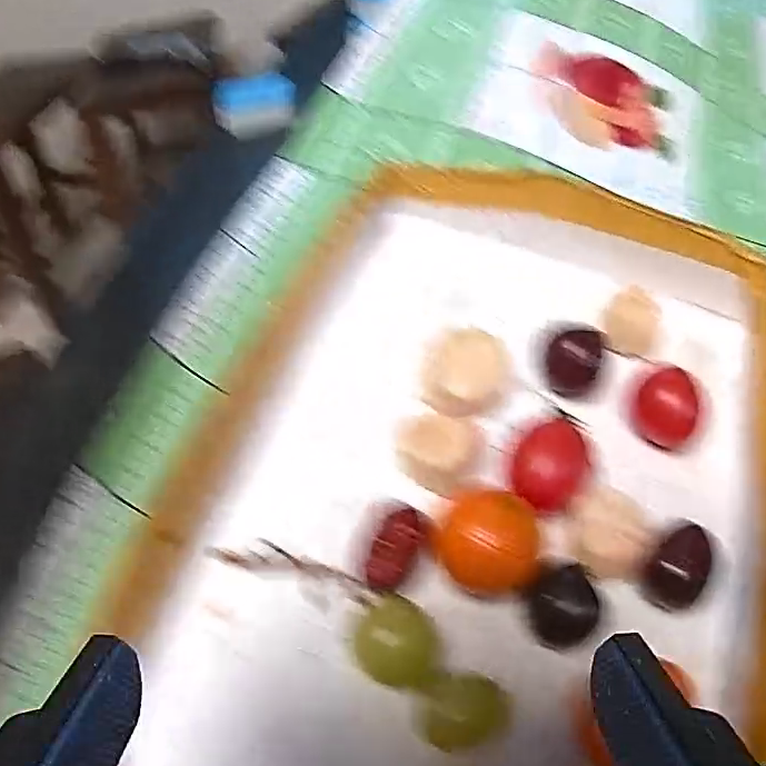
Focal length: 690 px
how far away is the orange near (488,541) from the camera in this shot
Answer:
The orange near (488,541) lies at roughly 19.5 cm from the camera.
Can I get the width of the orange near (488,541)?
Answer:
In reality, the orange near (488,541) is 3.3 cm wide.
